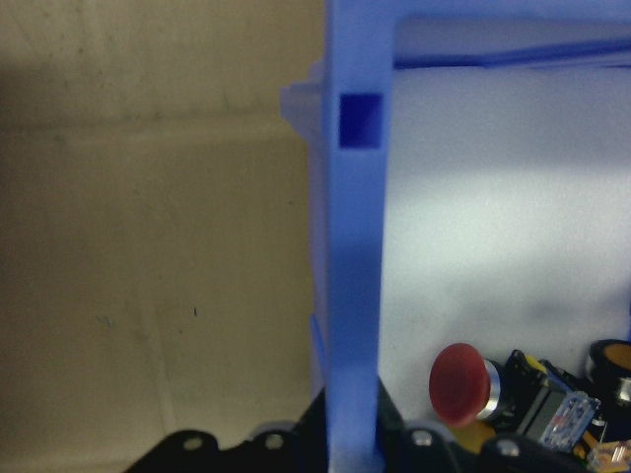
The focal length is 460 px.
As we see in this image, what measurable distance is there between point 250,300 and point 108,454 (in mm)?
164

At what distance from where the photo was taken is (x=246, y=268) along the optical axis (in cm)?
31.3

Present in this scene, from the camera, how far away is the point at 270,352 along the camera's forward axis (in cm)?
33.2

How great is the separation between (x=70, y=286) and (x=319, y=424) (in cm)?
24.7

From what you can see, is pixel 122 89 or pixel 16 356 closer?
pixel 122 89

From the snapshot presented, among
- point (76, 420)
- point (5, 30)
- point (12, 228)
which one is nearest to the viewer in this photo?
point (5, 30)

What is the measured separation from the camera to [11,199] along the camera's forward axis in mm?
285

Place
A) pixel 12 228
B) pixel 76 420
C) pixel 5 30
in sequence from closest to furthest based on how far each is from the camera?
pixel 5 30, pixel 12 228, pixel 76 420

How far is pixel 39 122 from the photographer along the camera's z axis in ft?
0.90

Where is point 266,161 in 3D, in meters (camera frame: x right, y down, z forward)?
(-0.034, -0.048, 0.295)

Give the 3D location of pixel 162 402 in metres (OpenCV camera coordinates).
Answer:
(-0.115, 0.122, 0.334)

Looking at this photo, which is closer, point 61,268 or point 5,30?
point 5,30

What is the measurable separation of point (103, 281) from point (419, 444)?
0.26 m

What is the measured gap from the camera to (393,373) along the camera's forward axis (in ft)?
0.84

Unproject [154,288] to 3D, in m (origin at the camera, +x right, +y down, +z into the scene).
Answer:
(-0.112, 0.036, 0.310)

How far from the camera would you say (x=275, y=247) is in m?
0.31

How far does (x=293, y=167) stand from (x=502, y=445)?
22.1 centimetres

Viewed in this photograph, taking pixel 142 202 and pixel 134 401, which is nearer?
pixel 142 202

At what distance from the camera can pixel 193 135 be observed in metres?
0.29

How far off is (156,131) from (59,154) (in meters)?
0.06

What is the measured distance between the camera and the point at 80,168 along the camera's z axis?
0.932ft

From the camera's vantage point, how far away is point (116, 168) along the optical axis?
0.940 ft
